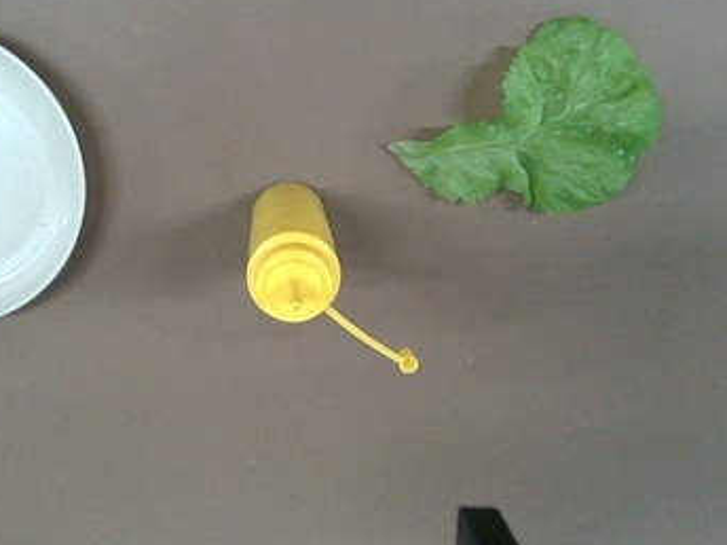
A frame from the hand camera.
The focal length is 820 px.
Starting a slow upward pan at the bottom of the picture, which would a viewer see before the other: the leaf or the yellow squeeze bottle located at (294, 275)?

the yellow squeeze bottle

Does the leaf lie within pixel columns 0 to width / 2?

no

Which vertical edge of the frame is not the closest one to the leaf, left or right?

left

